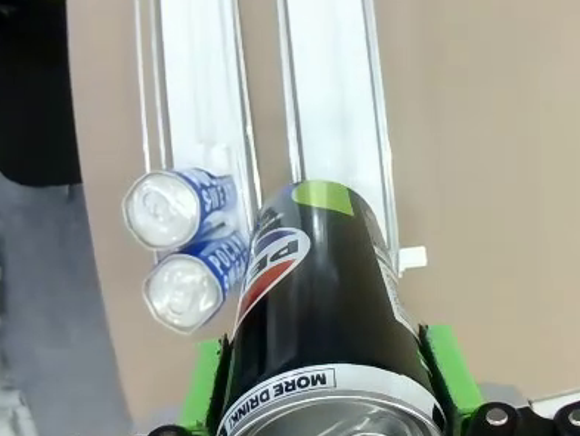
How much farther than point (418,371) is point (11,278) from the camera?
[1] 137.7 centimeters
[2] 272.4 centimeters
1
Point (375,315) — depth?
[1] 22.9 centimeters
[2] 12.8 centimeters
2
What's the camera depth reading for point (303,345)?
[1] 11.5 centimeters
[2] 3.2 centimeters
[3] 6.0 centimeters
1
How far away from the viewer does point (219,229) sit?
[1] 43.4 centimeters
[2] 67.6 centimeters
1
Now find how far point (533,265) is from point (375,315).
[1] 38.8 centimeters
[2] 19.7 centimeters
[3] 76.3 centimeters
1
